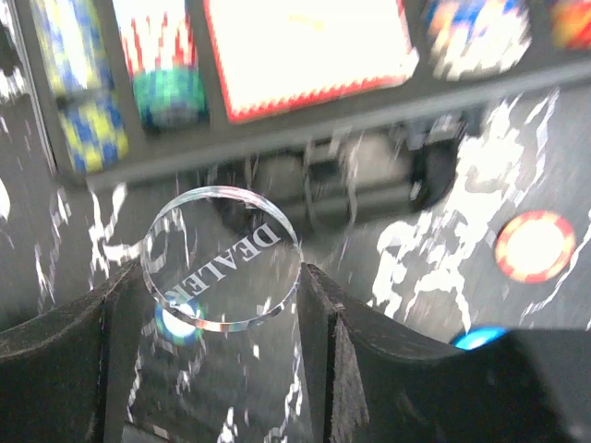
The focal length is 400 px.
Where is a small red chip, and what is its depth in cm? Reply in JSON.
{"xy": [536, 240], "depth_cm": 23.6}
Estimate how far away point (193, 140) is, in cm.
22.3
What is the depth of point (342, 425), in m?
0.08
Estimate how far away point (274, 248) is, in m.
0.14
